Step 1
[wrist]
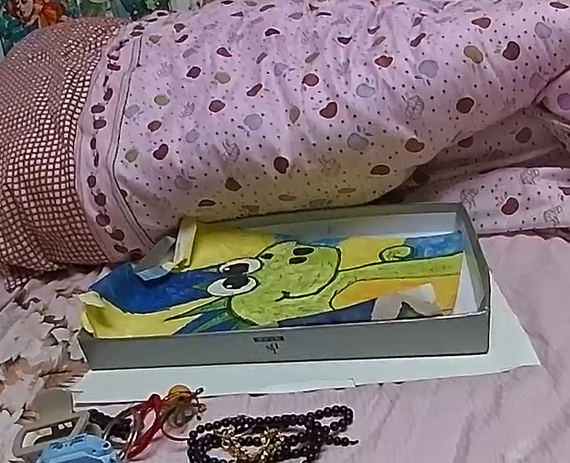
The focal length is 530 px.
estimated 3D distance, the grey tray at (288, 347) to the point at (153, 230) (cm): 30
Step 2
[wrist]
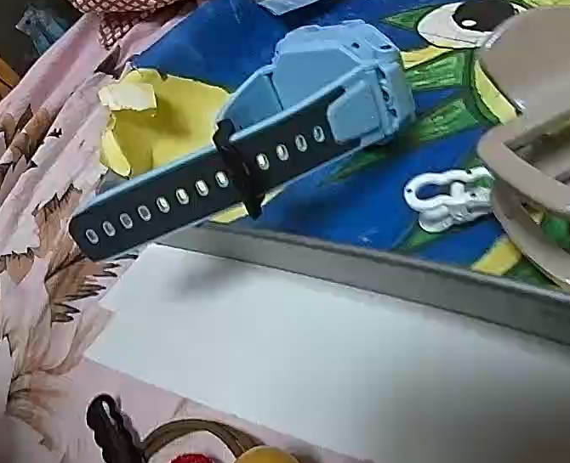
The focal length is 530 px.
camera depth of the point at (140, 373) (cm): 17
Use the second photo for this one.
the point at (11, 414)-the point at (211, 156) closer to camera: point at (211, 156)
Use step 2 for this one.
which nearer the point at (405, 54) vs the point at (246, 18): point at (405, 54)
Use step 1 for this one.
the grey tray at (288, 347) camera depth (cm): 39
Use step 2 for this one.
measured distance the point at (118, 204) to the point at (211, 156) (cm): 3
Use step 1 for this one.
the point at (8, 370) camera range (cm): 47
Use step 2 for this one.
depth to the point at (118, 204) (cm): 14
